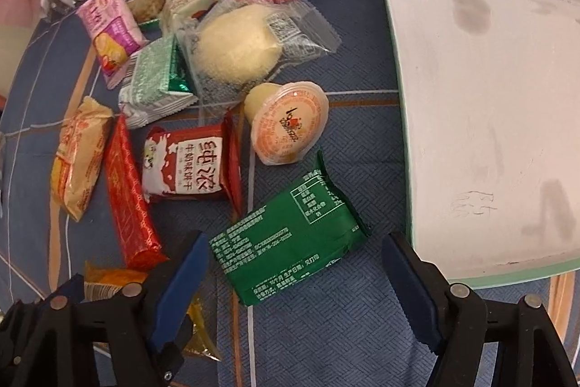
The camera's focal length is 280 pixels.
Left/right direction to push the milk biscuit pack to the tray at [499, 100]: right.
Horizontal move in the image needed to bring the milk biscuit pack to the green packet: right.
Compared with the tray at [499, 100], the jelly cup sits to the left in the photo.
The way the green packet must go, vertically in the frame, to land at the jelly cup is up.
